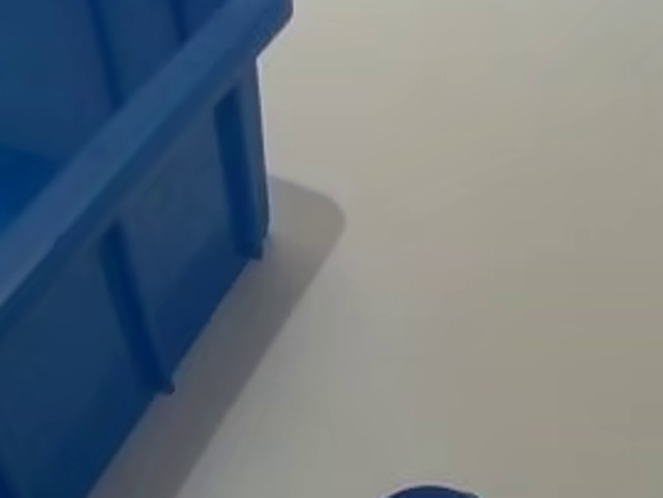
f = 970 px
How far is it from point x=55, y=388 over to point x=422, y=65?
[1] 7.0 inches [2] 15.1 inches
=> 1
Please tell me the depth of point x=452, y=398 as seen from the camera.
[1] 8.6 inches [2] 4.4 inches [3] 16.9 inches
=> 1
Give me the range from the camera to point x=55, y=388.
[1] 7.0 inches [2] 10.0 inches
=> 1
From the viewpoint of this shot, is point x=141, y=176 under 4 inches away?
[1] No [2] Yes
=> 1
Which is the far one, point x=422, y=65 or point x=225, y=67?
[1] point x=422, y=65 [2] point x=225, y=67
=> 1
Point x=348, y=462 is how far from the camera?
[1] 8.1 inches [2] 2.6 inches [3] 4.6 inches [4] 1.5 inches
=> 1
